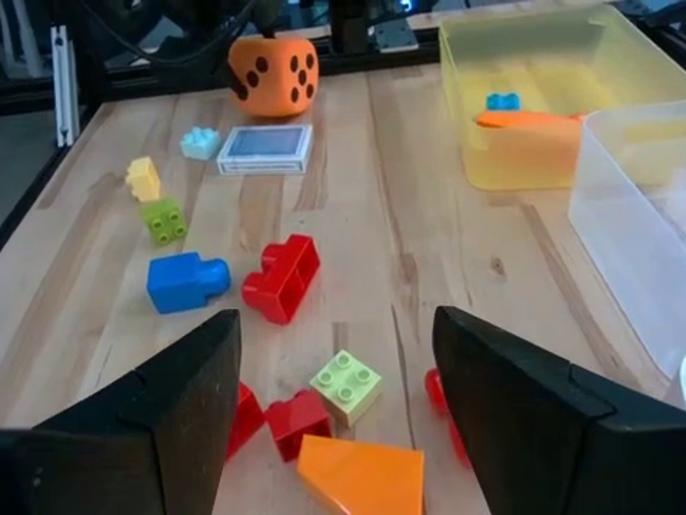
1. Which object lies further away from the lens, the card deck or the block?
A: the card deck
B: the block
A
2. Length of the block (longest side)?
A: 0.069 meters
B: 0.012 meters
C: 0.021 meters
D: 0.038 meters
A
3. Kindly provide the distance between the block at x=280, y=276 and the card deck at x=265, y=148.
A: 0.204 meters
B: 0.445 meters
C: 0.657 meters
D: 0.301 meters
A
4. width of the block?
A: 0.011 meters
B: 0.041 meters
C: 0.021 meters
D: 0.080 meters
B
